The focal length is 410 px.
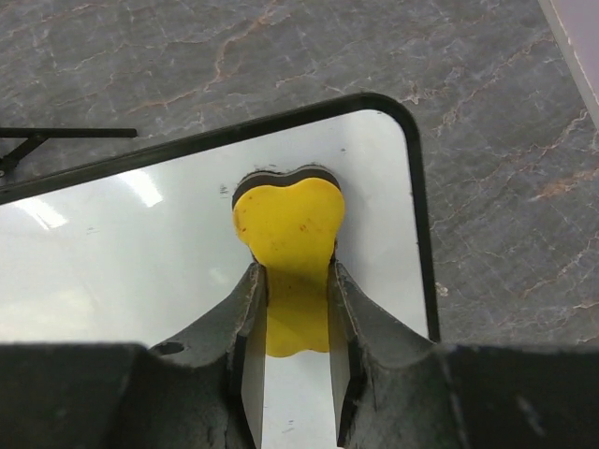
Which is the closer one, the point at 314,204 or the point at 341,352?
the point at 341,352

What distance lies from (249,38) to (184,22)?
61mm

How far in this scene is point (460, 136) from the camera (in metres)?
0.305

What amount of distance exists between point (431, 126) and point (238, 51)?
0.561 feet

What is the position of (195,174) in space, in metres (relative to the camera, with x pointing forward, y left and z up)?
(0.145, 0.037, 0.018)

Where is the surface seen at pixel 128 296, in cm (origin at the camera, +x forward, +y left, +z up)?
(16.1, 6.8, -2.8)

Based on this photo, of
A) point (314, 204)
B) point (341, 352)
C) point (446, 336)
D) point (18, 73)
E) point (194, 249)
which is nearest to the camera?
point (341, 352)

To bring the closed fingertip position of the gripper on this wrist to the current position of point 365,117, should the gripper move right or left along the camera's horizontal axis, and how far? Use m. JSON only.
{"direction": "right", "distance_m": 0.023}

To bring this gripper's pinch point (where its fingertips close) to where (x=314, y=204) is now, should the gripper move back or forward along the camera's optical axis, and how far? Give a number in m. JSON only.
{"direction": "back", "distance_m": 0.018}

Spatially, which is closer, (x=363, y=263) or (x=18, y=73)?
(x=363, y=263)

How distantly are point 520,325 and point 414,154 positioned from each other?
7.17 inches

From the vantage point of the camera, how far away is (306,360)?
0.183 meters

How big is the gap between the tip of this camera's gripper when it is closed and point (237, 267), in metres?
0.026

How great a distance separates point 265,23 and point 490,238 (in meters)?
0.252

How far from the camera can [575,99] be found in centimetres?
30.8

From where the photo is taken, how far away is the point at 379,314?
0.311ft

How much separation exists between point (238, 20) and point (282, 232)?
0.930 feet

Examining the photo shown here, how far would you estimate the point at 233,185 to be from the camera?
0.481ft

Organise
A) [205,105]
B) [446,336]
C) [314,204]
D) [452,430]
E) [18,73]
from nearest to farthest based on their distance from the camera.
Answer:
[452,430], [314,204], [446,336], [205,105], [18,73]

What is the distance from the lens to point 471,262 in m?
0.279

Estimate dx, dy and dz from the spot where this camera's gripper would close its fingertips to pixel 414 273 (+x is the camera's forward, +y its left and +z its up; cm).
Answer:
(1.7, -4.7, -0.3)

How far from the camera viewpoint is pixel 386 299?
0.171m

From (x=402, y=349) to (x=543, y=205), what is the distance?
268 millimetres

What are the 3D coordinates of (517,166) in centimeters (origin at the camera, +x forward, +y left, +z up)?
(29.6, -16.1, 4.2)

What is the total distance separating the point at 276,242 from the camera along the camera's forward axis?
0.442ft

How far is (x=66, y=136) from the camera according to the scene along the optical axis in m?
0.298
